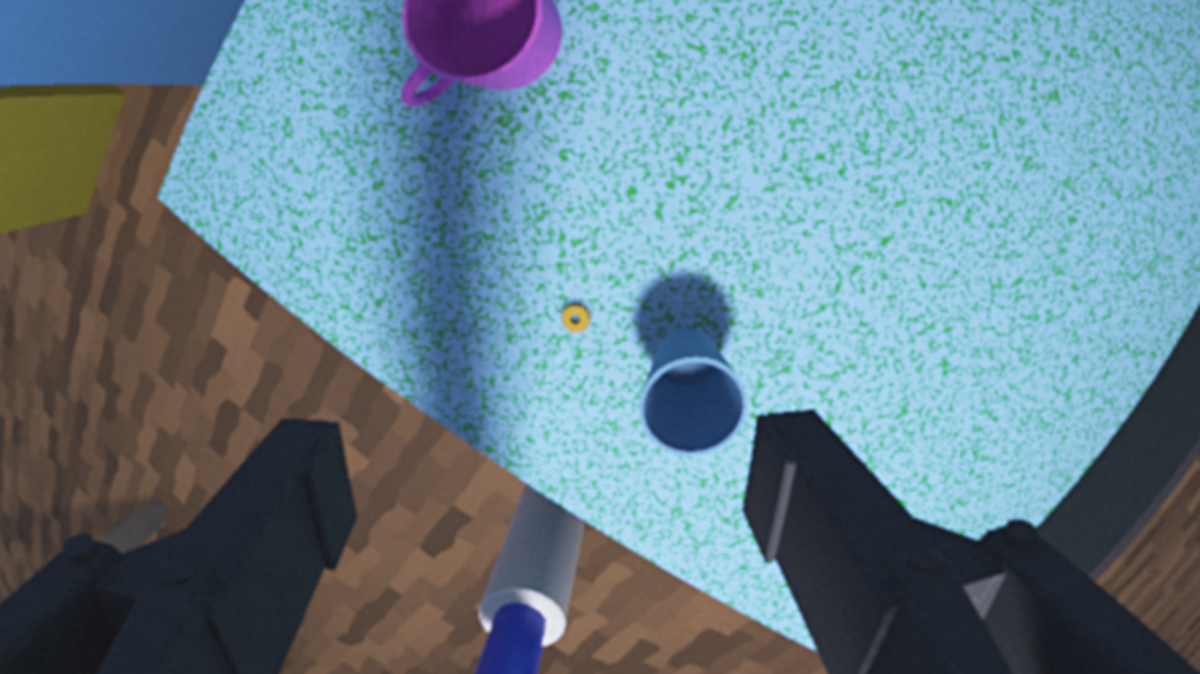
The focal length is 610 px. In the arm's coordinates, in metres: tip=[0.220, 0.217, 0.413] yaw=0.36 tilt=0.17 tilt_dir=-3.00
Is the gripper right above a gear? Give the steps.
Gear: at (580, 322)
Spot straight below the gripper: (625, 198)
Gap right in the image ≈ -0.035 m
Gap up in the image ≈ -0.098 m
Image right, in the arm's axes = (cos(yaw), sin(yaw)) = (cos(0.36), sin(0.36)) = (0.936, 0.352)
Image up, in the arm's axes = (-sin(yaw), cos(yaw)) = (-0.352, 0.936)
Move = gap right · image right + gap up · image up = -0.035 · (0.936, 0.352) + (-0.098) · (-0.352, 0.936) = (0.002, -0.104) m
New position = tip + move = (0.220, 0.217) + (0.002, -0.104) = (0.222, 0.113) m
Distance to move = √(0.002² + (-0.104)²) = 0.104 m
Lined up (within 0.02 m)? 0.104 ≥ 0.02, so no
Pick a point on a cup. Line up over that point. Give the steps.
Cup: at (691, 395)
Spot straight below the gripper: (625, 198)
Gap right in the image ≈ 0.056 m
Gap up in the image ≈ -0.154 m
Image right, in the arm's axes = (cos(yaw), sin(yaw)) = (cos(0.36), sin(0.36)) = (0.936, 0.352)
Image up, in the arm's axes = (-sin(yaw), cos(yaw)) = (-0.352, 0.936)
Move = gap right · image right + gap up · image up = 0.056 · (0.936, 0.352) + (-0.154) · (-0.352, 0.936) = (0.107, -0.124) m
New position = tip + move = (0.220, 0.217) + (0.107, -0.124) = (0.327, 0.093) m
Distance to move = √(0.107² + (-0.124)²) = 0.164 m
Lined up before moving (within 0.02 m)? 0.164 ≥ 0.02, so no
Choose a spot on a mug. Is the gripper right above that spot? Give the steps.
Mug: at (478, 23)
Spot straight below the gripper: (625, 198)
Gap right in the image ≈ -0.112 m
Gap up in the image ≈ 0.139 m
Image right, in the arm's axes = (cos(yaw), sin(yaw)) = (cos(0.36), sin(0.36)) = (0.936, 0.352)
Image up, in the arm's axes = (-sin(yaw), cos(yaw)) = (-0.352, 0.936)
Move = gap right · image right + gap up · image up = -0.112 · (0.936, 0.352) + 0.139 · (-0.352, 0.936) = (-0.154, 0.091) m
New position = tip + move = (0.220, 0.217) + (-0.154, 0.091) = (0.066, 0.308) m
Distance to move = √((-0.154)² + 0.091²) = 0.179 m
Lined up (within 0.02 m)? 0.179 ≥ 0.02, so no
